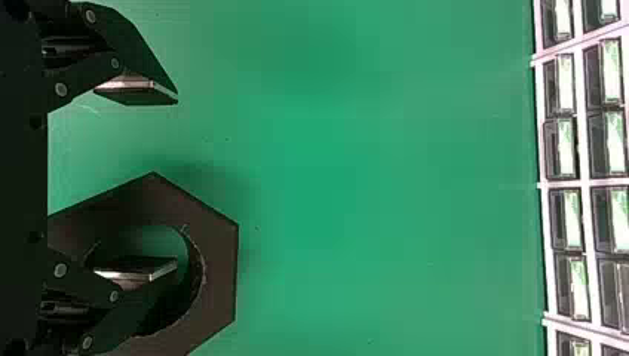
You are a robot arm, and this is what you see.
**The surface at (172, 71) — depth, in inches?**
7.9 inches

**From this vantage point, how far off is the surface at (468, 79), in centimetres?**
34.9 centimetres

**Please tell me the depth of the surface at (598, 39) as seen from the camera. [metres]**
0.356 metres

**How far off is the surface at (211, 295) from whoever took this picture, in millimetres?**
159 millimetres

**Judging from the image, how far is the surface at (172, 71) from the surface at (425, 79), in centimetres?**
23.0 centimetres

